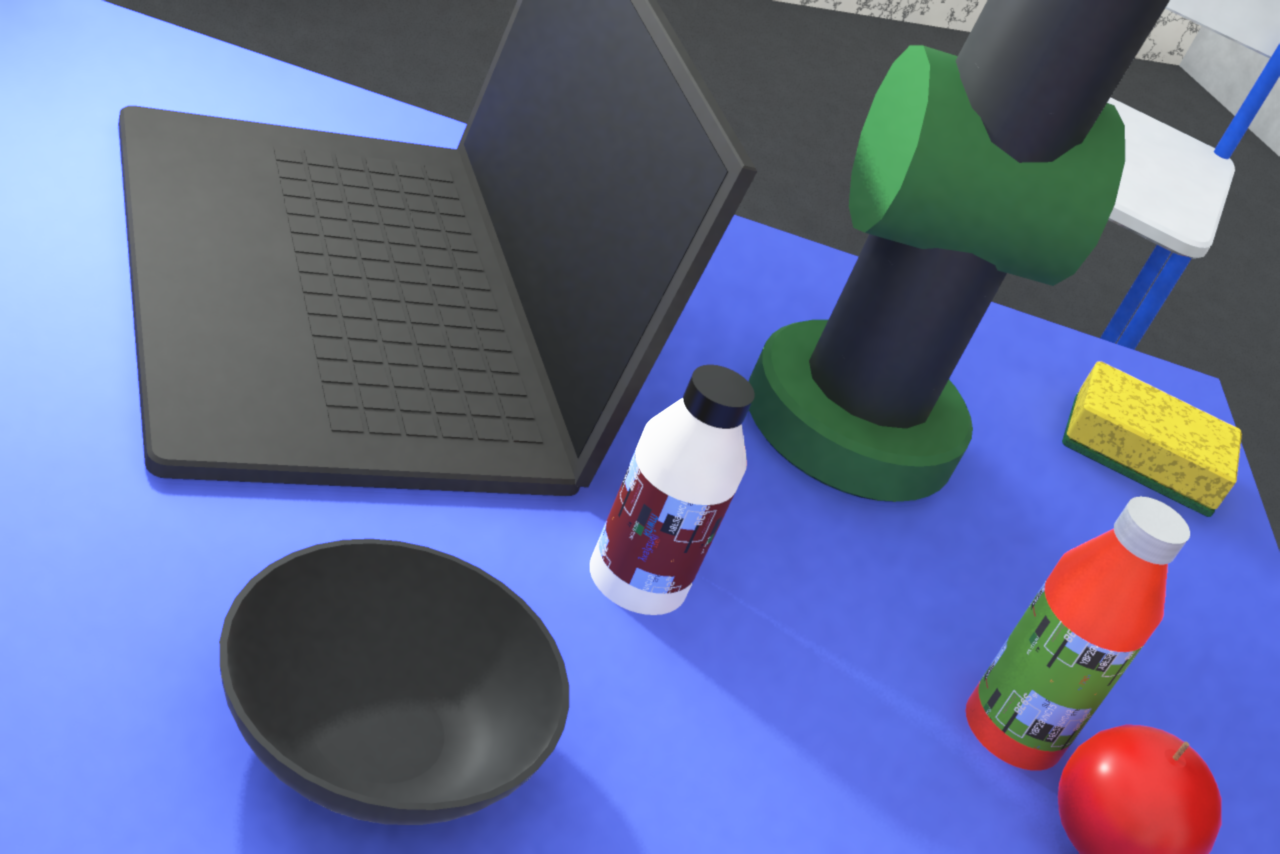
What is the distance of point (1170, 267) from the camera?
7.808 feet

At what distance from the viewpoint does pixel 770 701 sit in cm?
75.6

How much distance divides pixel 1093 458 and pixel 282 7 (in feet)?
7.760

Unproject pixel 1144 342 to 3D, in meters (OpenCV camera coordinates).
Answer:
(0.972, -0.163, 3.076)

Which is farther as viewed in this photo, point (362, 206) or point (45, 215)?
point (362, 206)

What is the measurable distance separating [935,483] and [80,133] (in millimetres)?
539

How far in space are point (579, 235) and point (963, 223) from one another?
0.201m

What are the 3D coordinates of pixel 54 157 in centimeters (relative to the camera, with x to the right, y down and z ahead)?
(-33.4, -15.4, 91.2)

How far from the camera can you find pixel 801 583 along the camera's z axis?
2.725 ft

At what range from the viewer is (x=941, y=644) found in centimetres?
82.8

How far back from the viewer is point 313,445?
0.775 metres

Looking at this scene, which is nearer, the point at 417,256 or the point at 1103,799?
the point at 1103,799

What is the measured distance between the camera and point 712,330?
992 mm

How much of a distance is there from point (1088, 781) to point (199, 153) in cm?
60.4

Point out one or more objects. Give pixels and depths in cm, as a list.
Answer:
- laptop [429,269]: 92.2 cm
- bowl [392,680]: 68.7 cm

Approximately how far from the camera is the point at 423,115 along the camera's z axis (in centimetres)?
108.6

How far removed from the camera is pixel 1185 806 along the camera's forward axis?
699mm

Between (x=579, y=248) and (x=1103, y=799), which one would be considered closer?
(x=1103, y=799)
